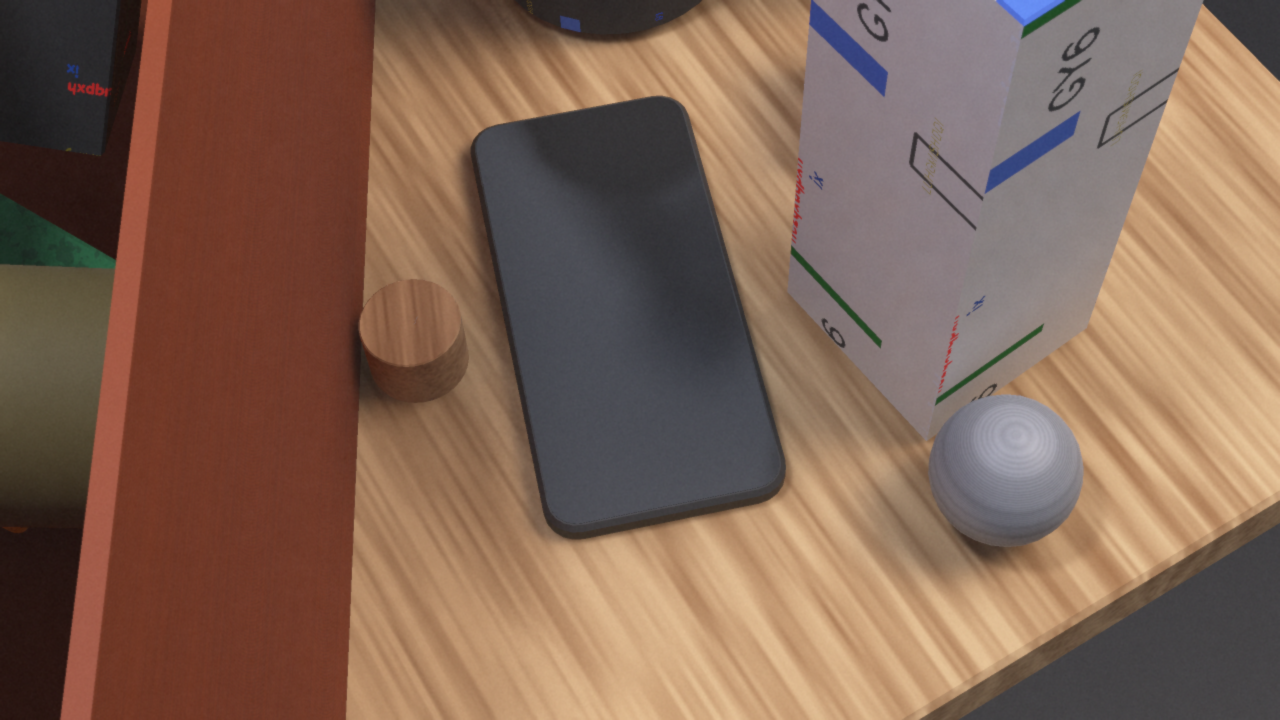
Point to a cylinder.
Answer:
(414,340)

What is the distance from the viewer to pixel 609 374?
554 mm

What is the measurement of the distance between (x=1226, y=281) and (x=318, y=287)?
0.917 ft

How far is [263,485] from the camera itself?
41.6cm

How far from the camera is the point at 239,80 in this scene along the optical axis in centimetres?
41.1

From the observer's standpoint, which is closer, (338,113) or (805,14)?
(338,113)

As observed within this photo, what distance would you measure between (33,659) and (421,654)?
10.9 centimetres

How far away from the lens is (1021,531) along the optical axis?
506 mm

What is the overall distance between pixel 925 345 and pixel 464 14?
0.219 metres

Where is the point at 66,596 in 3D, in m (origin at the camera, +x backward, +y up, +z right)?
(-0.528, -0.068, -0.164)

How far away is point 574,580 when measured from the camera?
53.0 centimetres

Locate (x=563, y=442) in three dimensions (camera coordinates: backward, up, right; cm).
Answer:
(-54.3, -2.4, -2.2)

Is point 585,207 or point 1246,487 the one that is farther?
point 585,207

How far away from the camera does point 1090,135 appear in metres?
0.453

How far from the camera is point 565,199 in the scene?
1.923ft

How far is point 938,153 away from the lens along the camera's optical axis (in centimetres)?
44.6

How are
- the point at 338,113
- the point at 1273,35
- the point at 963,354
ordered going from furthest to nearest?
the point at 1273,35
the point at 338,113
the point at 963,354

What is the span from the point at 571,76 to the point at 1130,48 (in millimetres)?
237
